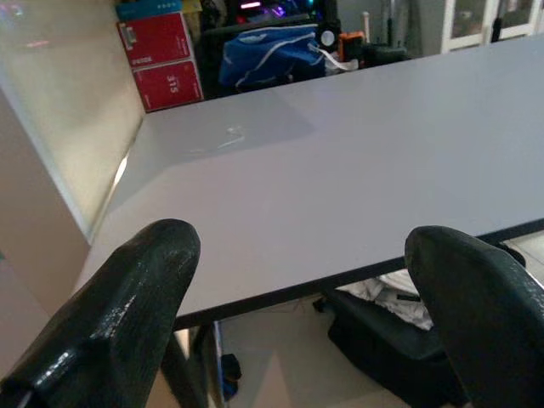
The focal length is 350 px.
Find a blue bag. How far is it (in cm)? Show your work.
Location: (273, 56)
Edge pixels: (220, 66), (317, 48)
Apparent size = sqrt((317 - 220)**2 + (66 - 48)**2) = 99 px
Actual size ~ 27.7 cm
Depth = focal length * actual size / apparent size = 350 * 27.7 / 99 = 97.9 cm
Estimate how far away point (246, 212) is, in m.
0.359
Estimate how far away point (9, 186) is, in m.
0.318
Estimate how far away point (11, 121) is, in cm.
29.2
